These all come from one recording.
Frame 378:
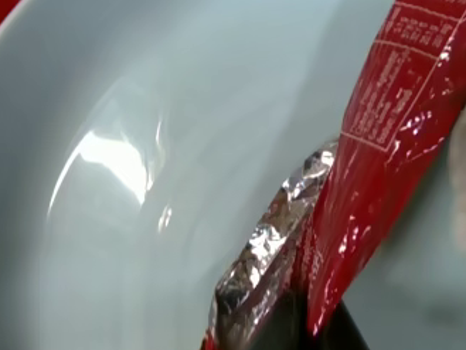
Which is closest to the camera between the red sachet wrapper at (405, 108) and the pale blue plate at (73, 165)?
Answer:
The red sachet wrapper
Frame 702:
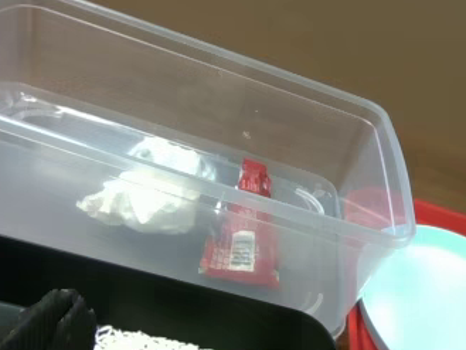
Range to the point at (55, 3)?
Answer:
0.381 m
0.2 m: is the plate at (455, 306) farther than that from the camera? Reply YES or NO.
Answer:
YES
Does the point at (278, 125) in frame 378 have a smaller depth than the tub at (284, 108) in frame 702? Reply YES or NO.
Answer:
YES
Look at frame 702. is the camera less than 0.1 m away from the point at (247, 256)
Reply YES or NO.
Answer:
NO
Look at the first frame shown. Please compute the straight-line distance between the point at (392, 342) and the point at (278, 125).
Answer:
0.052 m
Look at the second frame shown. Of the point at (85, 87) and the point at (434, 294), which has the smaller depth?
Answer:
The point at (434, 294)
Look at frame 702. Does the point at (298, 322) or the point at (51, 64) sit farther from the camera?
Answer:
The point at (51, 64)
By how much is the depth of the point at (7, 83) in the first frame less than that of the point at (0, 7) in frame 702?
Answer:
0.266 m
